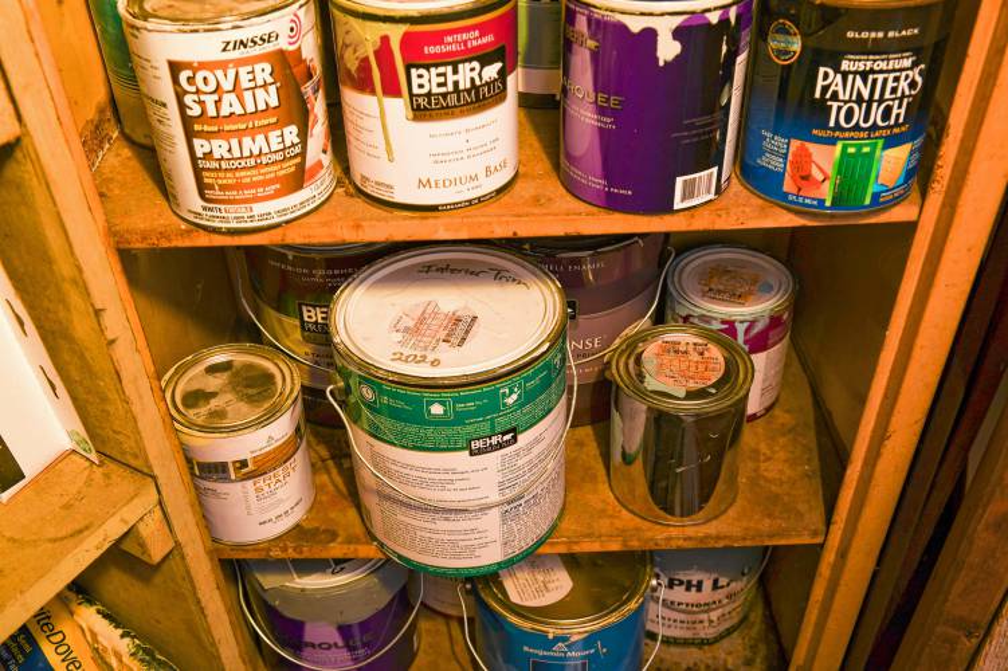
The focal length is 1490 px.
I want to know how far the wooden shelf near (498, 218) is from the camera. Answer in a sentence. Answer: The camera is separated from the wooden shelf near (498, 218) by 92.9 centimeters.
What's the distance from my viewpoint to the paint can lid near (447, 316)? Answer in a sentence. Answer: From the lens, the paint can lid near (447, 316) is about 103.6 centimeters away.
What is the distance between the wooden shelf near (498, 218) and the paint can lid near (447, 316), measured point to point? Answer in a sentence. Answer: The actual distance between the wooden shelf near (498, 218) and the paint can lid near (447, 316) is close to 12.7 centimeters.
